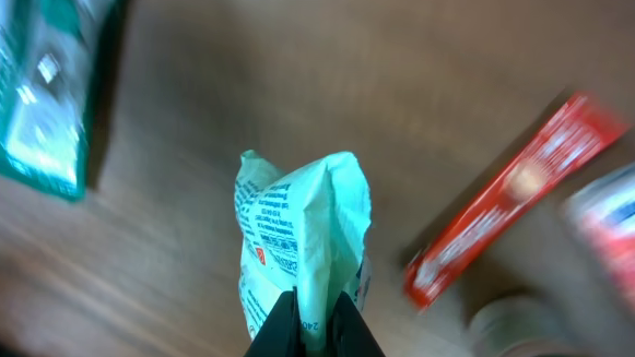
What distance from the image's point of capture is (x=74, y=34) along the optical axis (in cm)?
23.3

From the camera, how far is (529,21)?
196mm

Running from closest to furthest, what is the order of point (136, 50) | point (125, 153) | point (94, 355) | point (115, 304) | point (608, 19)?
point (608, 19)
point (136, 50)
point (125, 153)
point (115, 304)
point (94, 355)

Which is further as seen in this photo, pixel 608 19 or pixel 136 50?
pixel 136 50

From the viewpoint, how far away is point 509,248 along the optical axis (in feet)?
0.743

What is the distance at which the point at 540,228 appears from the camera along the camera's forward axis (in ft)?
0.723

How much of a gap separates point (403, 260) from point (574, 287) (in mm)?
107

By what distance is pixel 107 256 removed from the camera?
29.4 cm

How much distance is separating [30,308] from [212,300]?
0.192 meters

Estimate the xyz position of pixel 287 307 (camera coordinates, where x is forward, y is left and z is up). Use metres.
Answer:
(0.081, 0.007, -0.029)

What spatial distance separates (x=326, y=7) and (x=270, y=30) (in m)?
0.038

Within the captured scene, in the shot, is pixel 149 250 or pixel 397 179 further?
pixel 149 250

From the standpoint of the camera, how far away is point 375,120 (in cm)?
22.5

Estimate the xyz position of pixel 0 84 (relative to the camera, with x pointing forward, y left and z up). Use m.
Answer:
(0.258, 0.234, 0.069)

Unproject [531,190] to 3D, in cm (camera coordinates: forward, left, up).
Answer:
(20.9, -12.7, -0.7)

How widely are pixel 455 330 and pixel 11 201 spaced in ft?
1.226

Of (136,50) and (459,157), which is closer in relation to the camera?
(459,157)

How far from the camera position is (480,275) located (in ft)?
0.769

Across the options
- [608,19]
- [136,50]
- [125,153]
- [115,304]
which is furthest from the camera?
[115,304]

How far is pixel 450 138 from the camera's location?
21.8 cm

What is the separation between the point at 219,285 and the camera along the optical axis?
278 mm

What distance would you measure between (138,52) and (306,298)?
0.773 ft

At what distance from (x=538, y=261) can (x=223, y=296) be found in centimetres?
22.6
